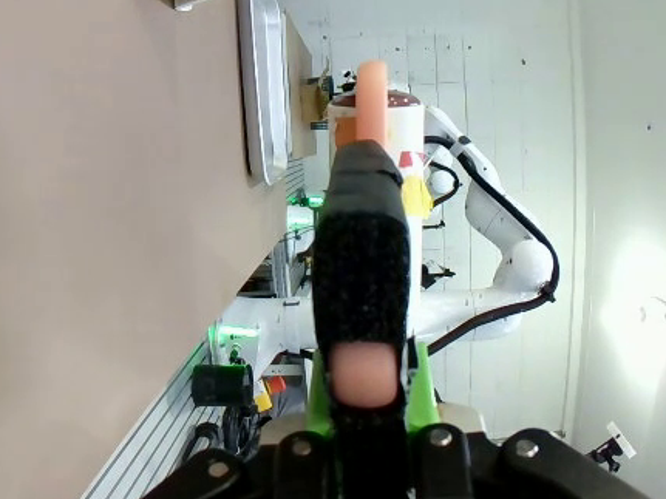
From the camera's point of view, is the spot at pixel 340,53 or the spot at pixel 5,212 farther away? spot at pixel 340,53
Find the real distance, not the image one, between the spot at pixel 533,136 and the spot at pixel 167,176. I need it in cm. Leave out the unit. 357.2
how about the spot at pixel 170,453, is it farther than 51 cm from the camera yes
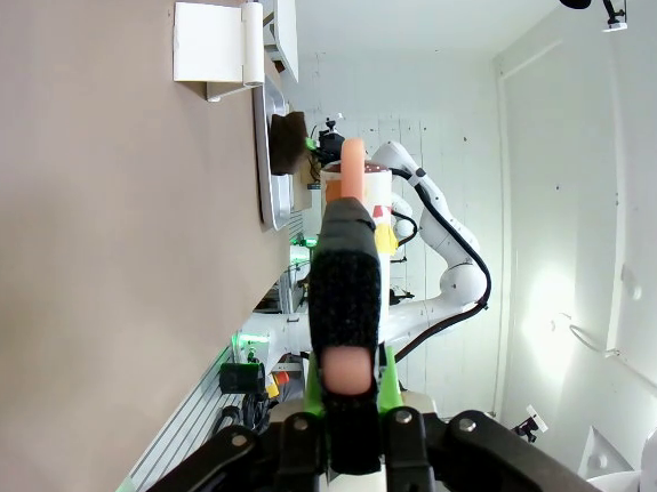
From the camera's point of view, is the spot at pixel 578,82 or the spot at pixel 77,180 farther away? spot at pixel 578,82
Find the real distance, not the image one, between the spot at pixel 494,400 and the spot at pixel 61,228. I need it in cm. Leave out the unit. 446.5
how about the spot at pixel 567,413, is it farther than 130 cm from the camera yes
